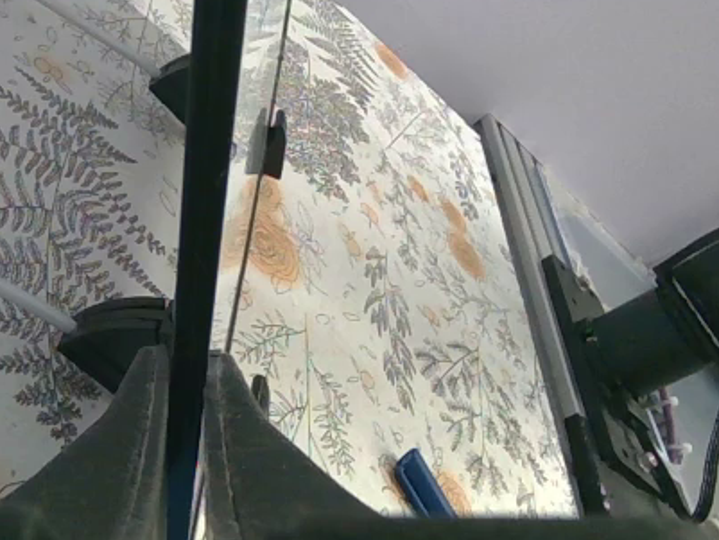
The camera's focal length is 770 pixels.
[INFO] point <433, 131> distance to camera (centimeters): 67.6
[INFO] farther object (point <133, 512> | point <474, 309>): point <474, 309>
[INFO] camera proximity point <226, 42> vs point <337, 393>: point <226, 42>
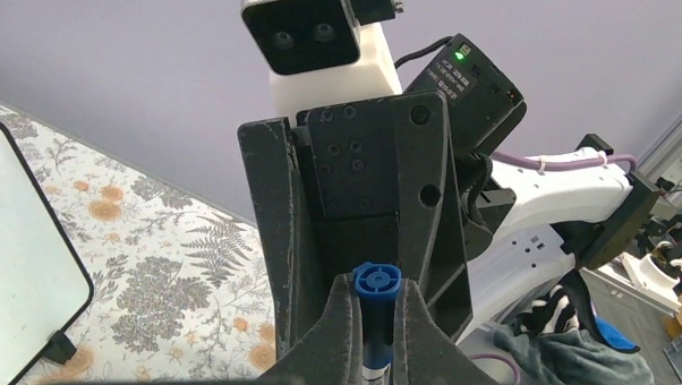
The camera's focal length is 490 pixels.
[INFO] point <475, 116> distance to camera (centimeters): 27.1
[INFO] farther object (point <534, 67> | point <442, 73>): point <534, 67>
[INFO] camera proximity point <249, 134> vs point <474, 353>: point <249, 134>
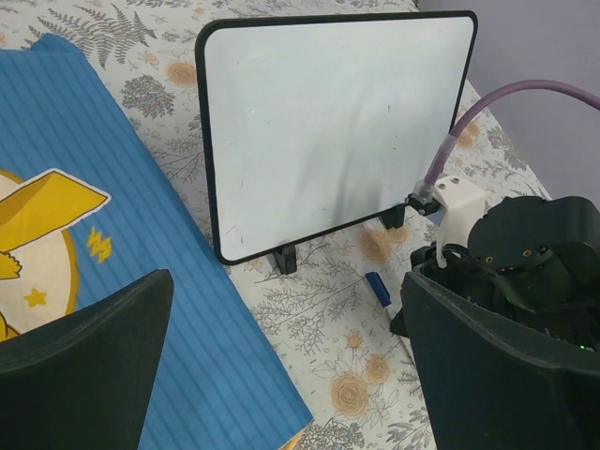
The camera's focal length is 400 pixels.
[INFO] point <172, 58> distance to camera (centimeters): 49.7
[INFO] farther object (point <233, 82> | point <137, 81>): point <137, 81>
[INFO] camera proximity point <200, 210> vs point <280, 78>: point <280, 78>
